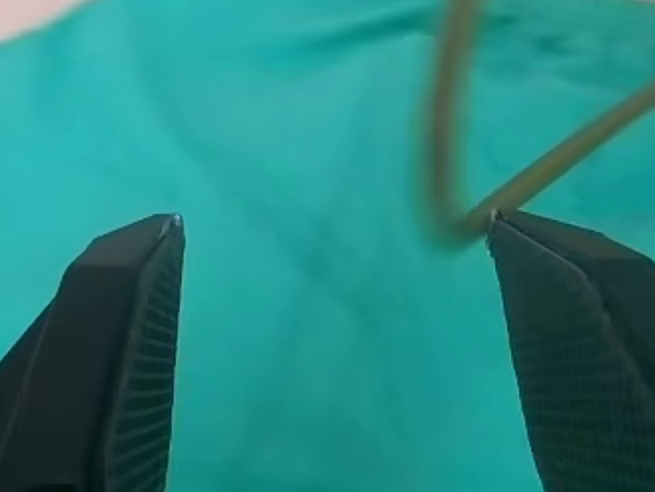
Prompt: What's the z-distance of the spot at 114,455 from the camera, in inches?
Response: about 2.6 inches

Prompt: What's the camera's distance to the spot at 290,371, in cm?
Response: about 20.8 centimeters

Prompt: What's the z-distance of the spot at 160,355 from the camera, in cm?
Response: about 8.2 centimeters

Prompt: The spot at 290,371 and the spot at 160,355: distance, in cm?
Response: about 12.8 centimeters

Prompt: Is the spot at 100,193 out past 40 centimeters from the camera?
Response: no

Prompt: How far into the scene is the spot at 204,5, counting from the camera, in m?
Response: about 0.304 meters

